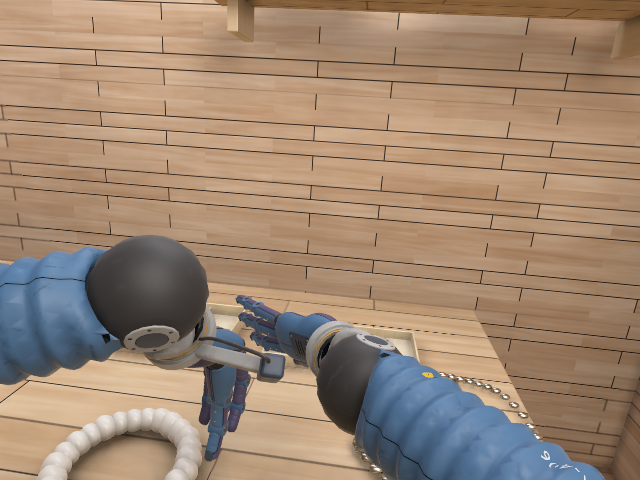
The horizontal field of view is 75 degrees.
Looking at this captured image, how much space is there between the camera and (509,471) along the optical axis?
8.91 inches

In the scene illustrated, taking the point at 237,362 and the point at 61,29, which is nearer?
the point at 237,362

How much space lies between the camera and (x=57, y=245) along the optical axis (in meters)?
1.63

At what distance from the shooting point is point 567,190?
1.34m

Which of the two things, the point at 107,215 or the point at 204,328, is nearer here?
the point at 204,328

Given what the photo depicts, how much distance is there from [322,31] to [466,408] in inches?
50.55

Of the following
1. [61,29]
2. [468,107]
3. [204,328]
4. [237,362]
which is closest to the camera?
[237,362]

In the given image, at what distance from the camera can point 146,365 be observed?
2.675ft

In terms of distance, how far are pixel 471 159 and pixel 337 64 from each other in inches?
20.86

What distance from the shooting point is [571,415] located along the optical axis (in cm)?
156.0

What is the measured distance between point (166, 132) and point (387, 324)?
1006 mm

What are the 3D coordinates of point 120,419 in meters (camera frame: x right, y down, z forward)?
(-0.302, 0.272, 0.629)

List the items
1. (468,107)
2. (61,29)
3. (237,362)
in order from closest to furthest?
(237,362) < (468,107) < (61,29)

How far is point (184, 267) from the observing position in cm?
29.7

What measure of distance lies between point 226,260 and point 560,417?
139.1 centimetres

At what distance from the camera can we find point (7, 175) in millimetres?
1571

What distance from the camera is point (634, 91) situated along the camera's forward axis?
124.4 centimetres

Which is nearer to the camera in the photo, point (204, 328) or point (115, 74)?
point (204, 328)

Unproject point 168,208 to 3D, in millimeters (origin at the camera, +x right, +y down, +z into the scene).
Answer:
(-557, -116, 1529)

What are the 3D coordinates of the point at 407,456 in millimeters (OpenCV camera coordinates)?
(57, 141, 271)

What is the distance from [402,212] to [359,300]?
408 millimetres

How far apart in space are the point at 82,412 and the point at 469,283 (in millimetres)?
1216

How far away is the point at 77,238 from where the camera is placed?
1609mm
